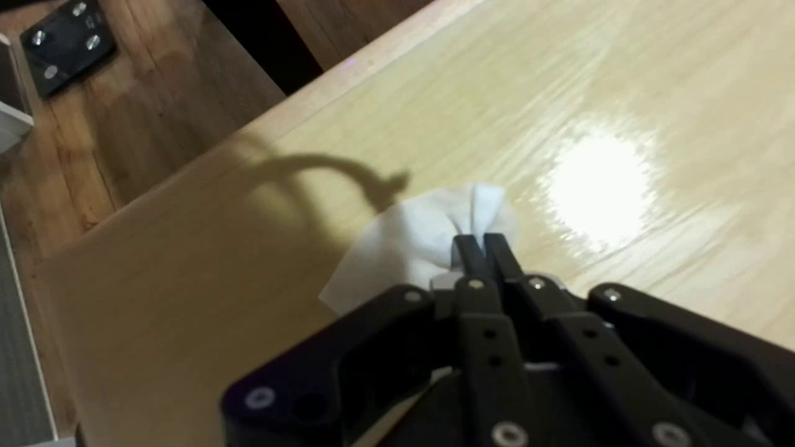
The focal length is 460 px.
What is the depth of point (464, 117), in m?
0.193
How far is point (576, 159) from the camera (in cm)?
17.7
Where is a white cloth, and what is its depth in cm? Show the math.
Position in the image: (391, 248)
Edges: (338, 265), (515, 220)
Apparent size = √((515 - 338)² + (265 - 220)²) = 183 px
Real size ≈ 7.3 cm
Depth = focal length · real size / apparent size = 460 · 7.3 / 183 = 18.3 cm
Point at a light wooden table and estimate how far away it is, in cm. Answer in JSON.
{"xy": [683, 74], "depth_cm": 17.7}
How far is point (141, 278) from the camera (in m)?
0.210
